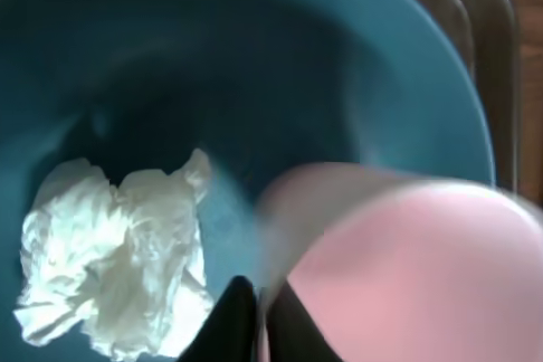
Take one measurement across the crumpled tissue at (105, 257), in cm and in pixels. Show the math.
Actual span ≈ 5.9 cm
Opposite edges: (20, 260), (202, 255)
Span in pixels = √((202 - 20)² + (260 - 255)²) = 182 px
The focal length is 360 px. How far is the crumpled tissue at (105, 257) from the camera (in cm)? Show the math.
Depth = focal length · actual span / span in pixels = 360 · 5.9 / 182 = 11.7 cm
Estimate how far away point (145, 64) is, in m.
0.13
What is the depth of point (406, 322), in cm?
12.3
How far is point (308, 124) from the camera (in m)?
0.16
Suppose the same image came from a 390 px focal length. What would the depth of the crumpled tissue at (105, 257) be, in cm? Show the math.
Depth = focal length · actual span / span in pixels = 390 · 5.9 / 182 = 12.6 cm
